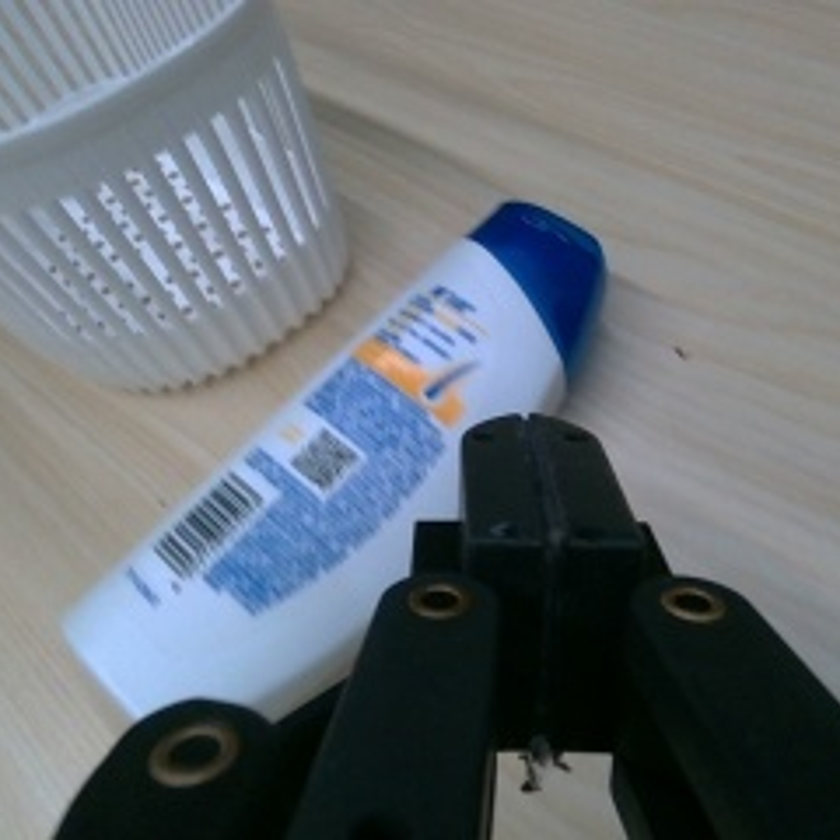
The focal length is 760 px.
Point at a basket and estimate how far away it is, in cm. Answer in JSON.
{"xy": [68, 138], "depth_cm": 16.5}
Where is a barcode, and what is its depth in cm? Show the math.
Location: (187, 547)
Edges: (171, 565), (250, 486)
Span in pixels = sqrt((250 - 171)^2 + (565 - 486)^2) = 112 px
True span ≈ 2.5 cm
Distance from the camera = focal length * true span / span in pixels = 760 * 2.5 / 112 = 17.0 cm
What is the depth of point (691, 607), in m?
0.07
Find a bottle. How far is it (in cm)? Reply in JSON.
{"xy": [229, 610], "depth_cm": 17.0}
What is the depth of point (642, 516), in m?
0.20
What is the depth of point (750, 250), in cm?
23.9
